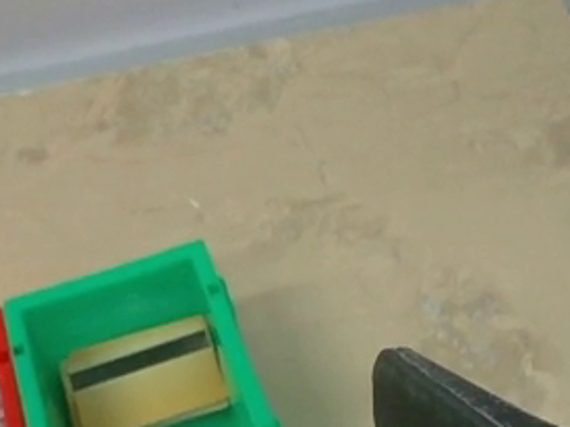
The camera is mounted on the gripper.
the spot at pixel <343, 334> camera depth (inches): 21.9
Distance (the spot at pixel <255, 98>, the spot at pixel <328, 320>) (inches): 7.6
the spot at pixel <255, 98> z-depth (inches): 26.6
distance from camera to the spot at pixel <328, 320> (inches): 22.1
